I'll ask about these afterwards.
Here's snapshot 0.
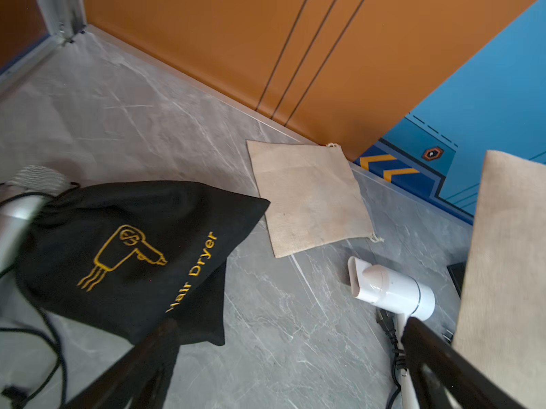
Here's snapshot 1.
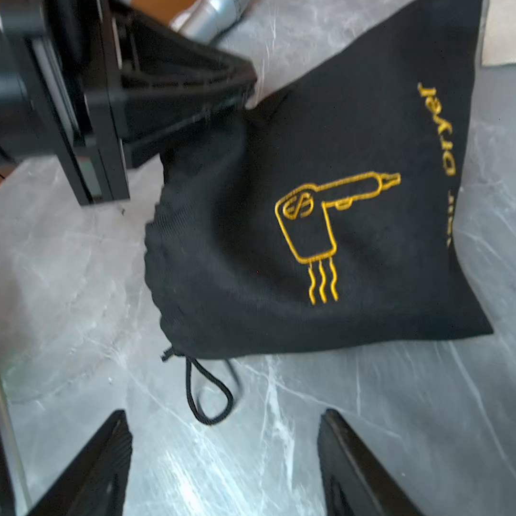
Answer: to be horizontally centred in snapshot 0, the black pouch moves right.
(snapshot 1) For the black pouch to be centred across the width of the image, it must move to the left.
